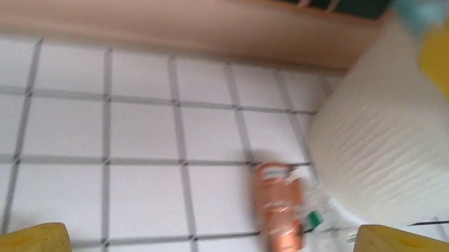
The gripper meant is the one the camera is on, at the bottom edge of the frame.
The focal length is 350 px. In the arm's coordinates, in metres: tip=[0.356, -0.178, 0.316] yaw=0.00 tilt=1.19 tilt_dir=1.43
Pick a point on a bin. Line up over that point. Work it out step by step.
Bin: at (384, 148)
Where the gripper would land: below the picture
Error right in the picture ≈ 0.290 m
Error up in the picture ≈ 0.210 m
Picture right, in the arm's axes = (cos(yaw), sin(yaw)) = (cos(0.00), sin(0.00)) = (1.000, 0.000)
Picture up, in the arm's axes = (-sin(yaw), cos(yaw)) = (0.000, 1.000)
Move = error right × picture right + error up × picture up = 0.290 × (1.000, 0.000) + 0.210 × (0.000, 1.000) = (0.290, 0.210) m
New position = tip + move = (0.356, -0.178) + (0.290, 0.210) = (0.646, 0.032) m
Distance to move = √(0.290² + 0.210²) = 0.358 m
Lined up already (within 0.02 m)? 0.358 ≥ 0.02, so no
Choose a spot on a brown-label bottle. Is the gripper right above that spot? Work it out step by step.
Brown-label bottle: at (281, 231)
Where the gripper would land: below the picture
Error right in the picture ≈ 0.173 m
Error up in the picture ≈ 0.119 m
Picture right, in the arm's axes = (cos(yaw), sin(yaw)) = (cos(0.00), sin(0.00)) = (1.000, 0.000)
Picture up, in the arm's axes = (-sin(yaw), cos(yaw)) = (0.000, 1.000)
Move = error right × picture right + error up × picture up = 0.173 × (1.000, 0.000) + 0.119 × (0.000, 1.000) = (0.173, 0.119) m
New position = tip + move = (0.356, -0.178) + (0.173, 0.119) = (0.529, -0.059) m
Distance to move = √(0.173² + 0.119²) = 0.210 m
Lined up (within 0.02 m)? 0.210 ≥ 0.02, so no
